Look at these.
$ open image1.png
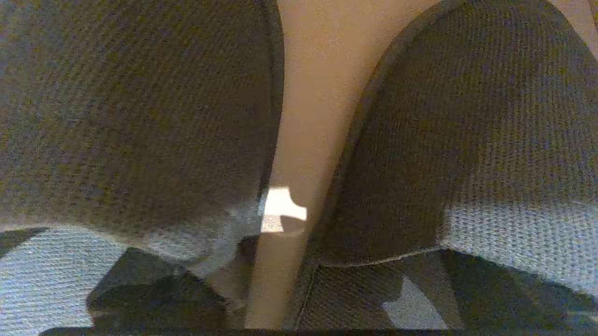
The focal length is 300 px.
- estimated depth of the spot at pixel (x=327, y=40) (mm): 120
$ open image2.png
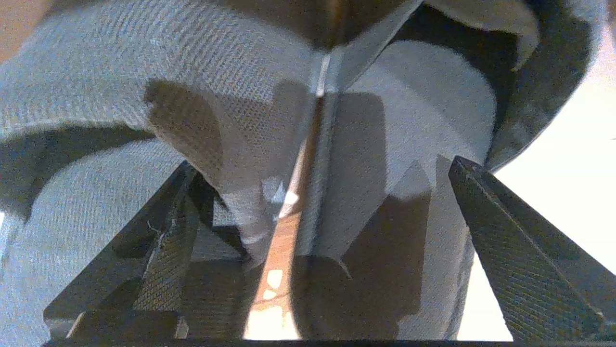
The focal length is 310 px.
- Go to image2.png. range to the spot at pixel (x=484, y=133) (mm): 155
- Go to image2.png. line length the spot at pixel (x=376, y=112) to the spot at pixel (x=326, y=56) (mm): 34
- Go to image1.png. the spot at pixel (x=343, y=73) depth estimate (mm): 123
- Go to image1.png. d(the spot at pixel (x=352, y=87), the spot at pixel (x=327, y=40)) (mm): 21
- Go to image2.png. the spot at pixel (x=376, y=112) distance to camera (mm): 142
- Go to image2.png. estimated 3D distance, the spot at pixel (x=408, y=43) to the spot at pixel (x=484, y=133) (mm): 59
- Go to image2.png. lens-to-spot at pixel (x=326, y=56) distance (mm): 140
